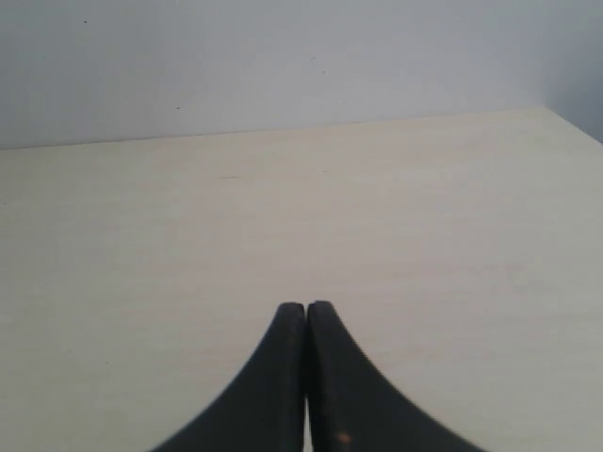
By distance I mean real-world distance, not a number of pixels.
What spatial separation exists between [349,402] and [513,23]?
692 mm

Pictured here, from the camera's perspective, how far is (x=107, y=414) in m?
0.312

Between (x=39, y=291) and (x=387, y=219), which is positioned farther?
(x=387, y=219)

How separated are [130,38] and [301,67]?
0.231 meters

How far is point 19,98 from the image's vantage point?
661mm

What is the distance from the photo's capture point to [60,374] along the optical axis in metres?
0.341

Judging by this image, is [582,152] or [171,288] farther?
[582,152]

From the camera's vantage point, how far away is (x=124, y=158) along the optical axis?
25.42 inches

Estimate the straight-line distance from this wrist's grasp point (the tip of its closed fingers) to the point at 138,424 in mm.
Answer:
238

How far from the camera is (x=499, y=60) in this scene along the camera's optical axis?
2.192 ft

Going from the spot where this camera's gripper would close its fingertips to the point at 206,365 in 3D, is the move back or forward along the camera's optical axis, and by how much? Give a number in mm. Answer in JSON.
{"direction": "forward", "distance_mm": 222}

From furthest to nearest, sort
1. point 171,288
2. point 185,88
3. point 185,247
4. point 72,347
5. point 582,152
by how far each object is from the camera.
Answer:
point 185,88
point 582,152
point 185,247
point 171,288
point 72,347

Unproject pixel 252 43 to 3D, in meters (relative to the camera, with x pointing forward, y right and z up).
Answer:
(0.633, -0.065, 0.223)

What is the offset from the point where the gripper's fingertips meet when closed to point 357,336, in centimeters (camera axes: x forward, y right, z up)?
(23.6, 4.2, -6.5)

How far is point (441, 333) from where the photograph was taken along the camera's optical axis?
0.355 meters

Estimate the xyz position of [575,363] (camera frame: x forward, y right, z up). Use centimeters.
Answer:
(32.8, 19.2, -10.8)

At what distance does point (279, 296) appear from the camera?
1.307ft

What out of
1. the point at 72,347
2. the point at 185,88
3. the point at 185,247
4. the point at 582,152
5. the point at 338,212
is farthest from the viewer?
the point at 185,88

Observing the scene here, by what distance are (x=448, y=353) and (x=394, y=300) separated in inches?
2.47

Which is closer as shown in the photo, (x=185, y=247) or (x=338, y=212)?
(x=185, y=247)

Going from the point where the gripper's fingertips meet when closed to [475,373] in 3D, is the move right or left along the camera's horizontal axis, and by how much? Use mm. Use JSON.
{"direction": "right", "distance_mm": 120}

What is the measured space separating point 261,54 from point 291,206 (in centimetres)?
24.7

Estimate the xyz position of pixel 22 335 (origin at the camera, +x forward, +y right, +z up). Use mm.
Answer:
(375, -222, -102)

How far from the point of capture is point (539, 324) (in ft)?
1.178

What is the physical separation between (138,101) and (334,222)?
368 mm

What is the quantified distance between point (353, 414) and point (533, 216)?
1.549 feet

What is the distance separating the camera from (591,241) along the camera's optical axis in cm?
44.1
